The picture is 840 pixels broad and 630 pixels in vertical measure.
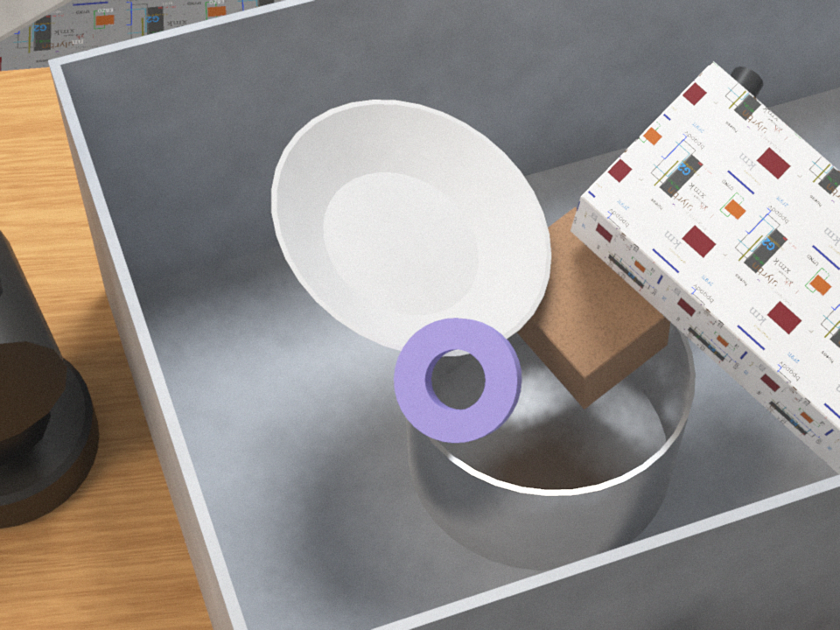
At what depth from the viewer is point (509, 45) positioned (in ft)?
3.628

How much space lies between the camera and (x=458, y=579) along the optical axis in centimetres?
103.8

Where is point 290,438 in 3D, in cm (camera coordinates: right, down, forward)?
(-8.2, 7.8, 109.5)

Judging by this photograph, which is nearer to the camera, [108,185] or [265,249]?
[108,185]

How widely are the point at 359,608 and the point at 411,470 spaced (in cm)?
9.3

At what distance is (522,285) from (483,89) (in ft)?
0.642

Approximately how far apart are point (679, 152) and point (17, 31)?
1.603 meters

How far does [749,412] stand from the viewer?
110.6cm

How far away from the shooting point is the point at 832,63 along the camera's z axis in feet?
4.075

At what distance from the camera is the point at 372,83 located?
1088mm

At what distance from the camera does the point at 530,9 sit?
1.086 m

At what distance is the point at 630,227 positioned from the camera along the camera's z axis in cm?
92.2

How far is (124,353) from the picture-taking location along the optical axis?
3.726ft

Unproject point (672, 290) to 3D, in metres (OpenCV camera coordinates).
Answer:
(0.135, -0.013, 0.931)

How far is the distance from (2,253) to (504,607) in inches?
14.84

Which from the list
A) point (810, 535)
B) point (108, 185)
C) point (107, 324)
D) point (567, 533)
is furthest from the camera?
point (107, 324)
